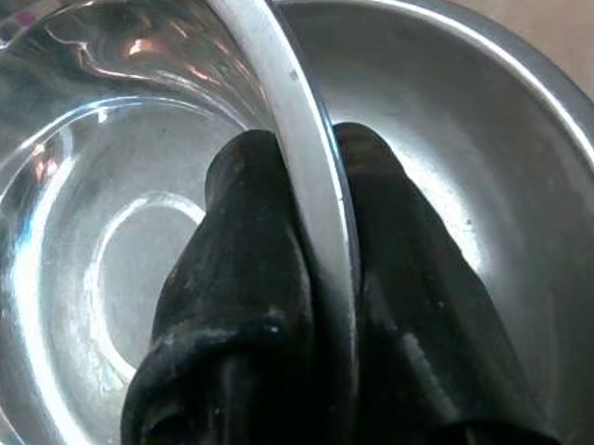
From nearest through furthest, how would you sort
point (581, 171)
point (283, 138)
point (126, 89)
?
point (283, 138) < point (581, 171) < point (126, 89)

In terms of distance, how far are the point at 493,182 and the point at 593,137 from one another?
2.7 cm

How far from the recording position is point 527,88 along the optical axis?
0.109m

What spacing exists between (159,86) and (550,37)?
0.103 metres

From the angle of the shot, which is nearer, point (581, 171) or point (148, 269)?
point (581, 171)

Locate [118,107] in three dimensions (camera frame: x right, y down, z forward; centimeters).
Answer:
(-4.3, -2.7, 12.8)

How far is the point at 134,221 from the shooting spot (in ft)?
0.428

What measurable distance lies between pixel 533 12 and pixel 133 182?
4.61 inches

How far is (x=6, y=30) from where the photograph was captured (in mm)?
120

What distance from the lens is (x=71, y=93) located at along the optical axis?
0.423 ft

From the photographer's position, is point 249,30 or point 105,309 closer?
point 249,30

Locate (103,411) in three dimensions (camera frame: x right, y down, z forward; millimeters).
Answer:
(-47, 46, 134)

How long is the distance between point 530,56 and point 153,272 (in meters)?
0.093

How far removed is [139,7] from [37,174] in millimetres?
57

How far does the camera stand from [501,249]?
0.399 ft

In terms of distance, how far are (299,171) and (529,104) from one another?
68 millimetres

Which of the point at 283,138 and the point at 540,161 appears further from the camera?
the point at 540,161

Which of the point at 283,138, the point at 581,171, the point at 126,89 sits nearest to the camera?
the point at 283,138

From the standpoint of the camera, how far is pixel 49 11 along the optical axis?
114mm

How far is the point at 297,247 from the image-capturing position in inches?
2.38

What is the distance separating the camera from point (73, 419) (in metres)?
0.136

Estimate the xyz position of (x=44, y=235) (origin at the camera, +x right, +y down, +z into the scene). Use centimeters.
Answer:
(-6.5, 0.3, 13.9)

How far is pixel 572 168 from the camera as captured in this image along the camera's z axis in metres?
0.104
